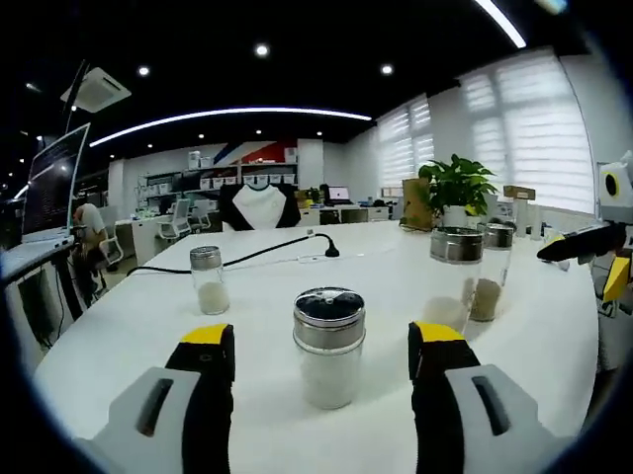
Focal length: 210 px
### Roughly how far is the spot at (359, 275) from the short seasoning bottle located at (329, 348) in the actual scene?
Roughly 1.0 feet.

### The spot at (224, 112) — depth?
Roughly 9.4 feet.

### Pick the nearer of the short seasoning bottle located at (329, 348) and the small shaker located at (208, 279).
The short seasoning bottle.

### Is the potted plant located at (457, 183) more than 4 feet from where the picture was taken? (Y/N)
N.

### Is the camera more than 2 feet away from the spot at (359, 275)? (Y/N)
N.

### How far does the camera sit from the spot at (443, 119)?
Roughly 7.5 feet.

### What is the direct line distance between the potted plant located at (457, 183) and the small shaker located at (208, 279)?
Roughly 2.9 feet.

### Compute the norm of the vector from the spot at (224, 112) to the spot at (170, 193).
Roughly 8.7 feet.

